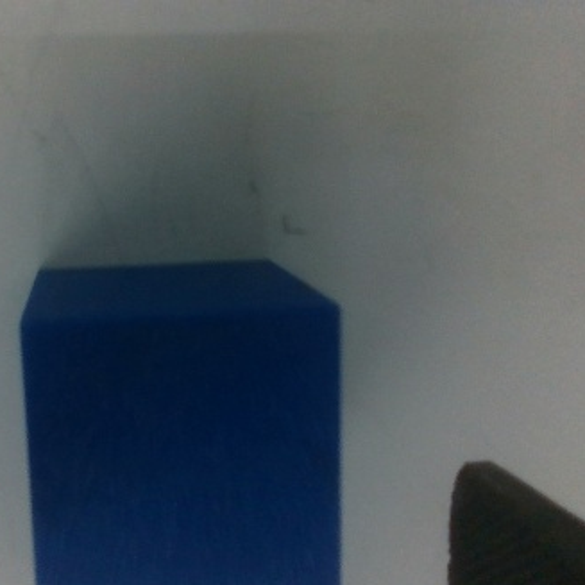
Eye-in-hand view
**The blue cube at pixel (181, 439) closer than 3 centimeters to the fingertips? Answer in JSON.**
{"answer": true}

